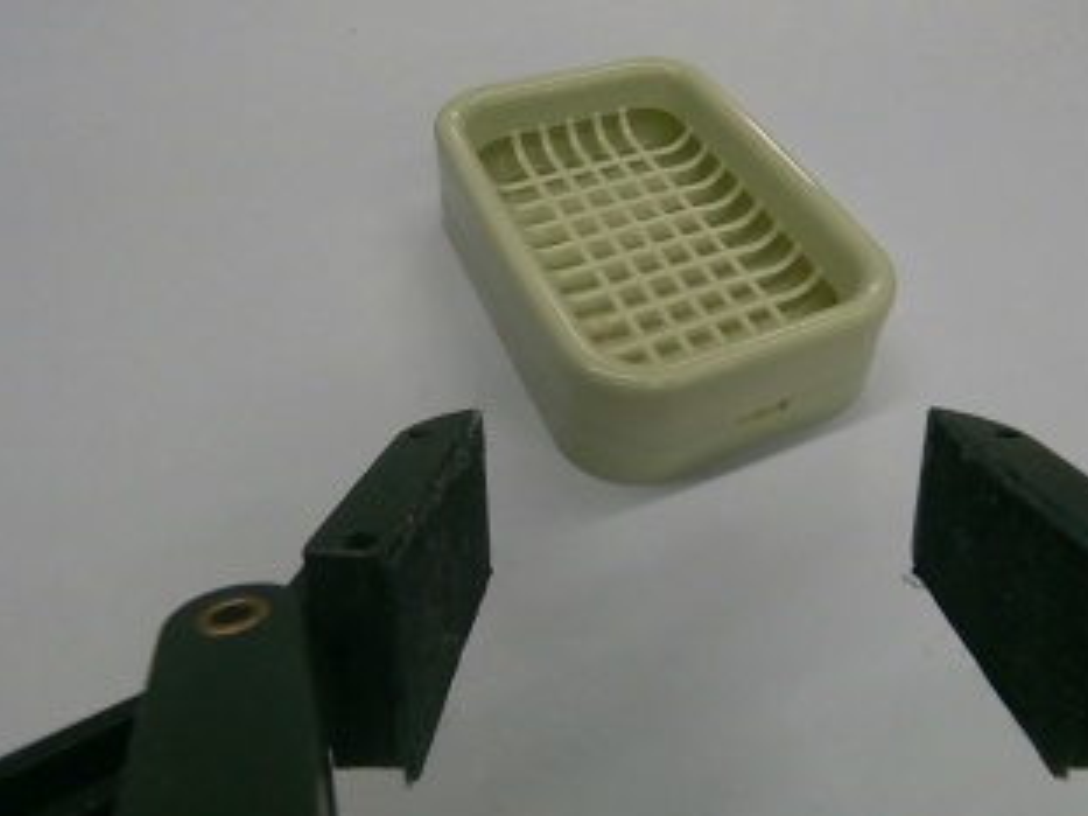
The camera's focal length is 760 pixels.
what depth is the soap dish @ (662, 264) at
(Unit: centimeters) ~19.7 centimeters
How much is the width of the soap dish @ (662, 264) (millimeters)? ~89 millimeters
